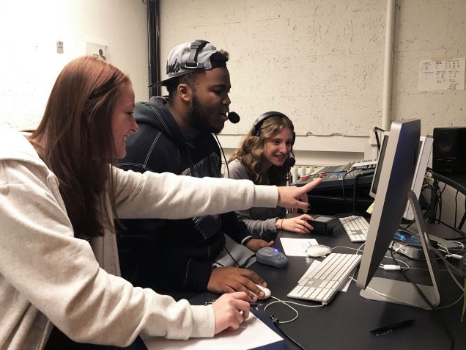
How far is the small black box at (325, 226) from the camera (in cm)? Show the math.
Edges: (307, 221), (338, 225)
Real size ≈ 13.1 cm
Size in the image = √((338 − 307)² + (225 − 221)²) = 31 px
Focal length ≈ 390 px
Depth = focal length × real size / size in the image = 390 × 13.1 / 31 = 164.8 cm
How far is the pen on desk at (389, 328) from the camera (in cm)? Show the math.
Edges: (370, 333), (415, 322)
Real size ≈ 10.1 cm
Size in the image = √((415 − 370)² + (333 − 322)²) = 46 px
Depth = focal length × real size / size in the image = 390 × 10.1 / 46 = 85.6 cm
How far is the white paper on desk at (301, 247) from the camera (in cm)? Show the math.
Edges: (280, 242), (318, 244)
Real size ≈ 14.3 cm
Size in the image = √((318 − 280)² + (244 − 242)²) = 38 px
Depth = focal length × real size / size in the image = 390 × 14.3 / 38 = 146.8 cm
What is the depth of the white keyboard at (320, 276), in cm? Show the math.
Edges: (287, 296), (361, 255)
Real size ≈ 24.0 cm
Size in the image = √((361 − 287)² + (296 − 255)²) = 85 px
Depth = focal length × real size / size in the image = 390 × 24.0 / 85 = 110.1 cm
